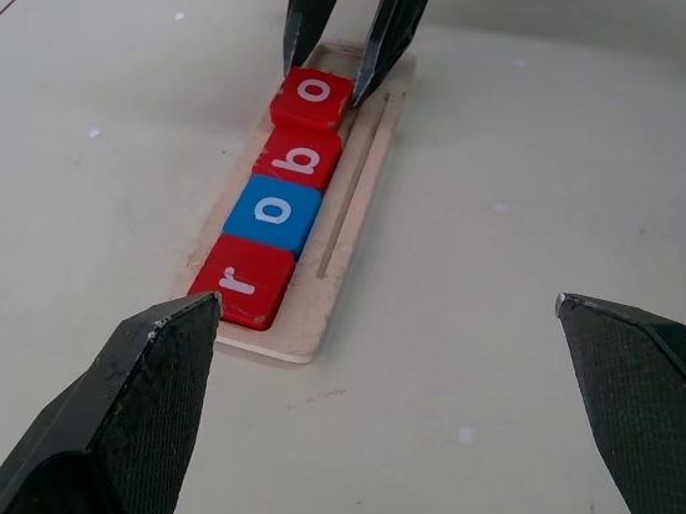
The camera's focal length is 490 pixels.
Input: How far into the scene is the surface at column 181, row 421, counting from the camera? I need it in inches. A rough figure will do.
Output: 3 inches.
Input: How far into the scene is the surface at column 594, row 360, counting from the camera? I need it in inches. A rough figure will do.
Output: 3 inches.
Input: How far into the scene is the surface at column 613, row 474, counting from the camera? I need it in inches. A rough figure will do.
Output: 3 inches.
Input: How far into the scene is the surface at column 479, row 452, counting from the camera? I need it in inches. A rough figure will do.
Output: 6 inches.
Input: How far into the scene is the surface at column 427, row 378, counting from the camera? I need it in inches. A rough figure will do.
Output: 6 inches.
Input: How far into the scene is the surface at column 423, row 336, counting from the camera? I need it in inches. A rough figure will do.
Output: 7 inches.
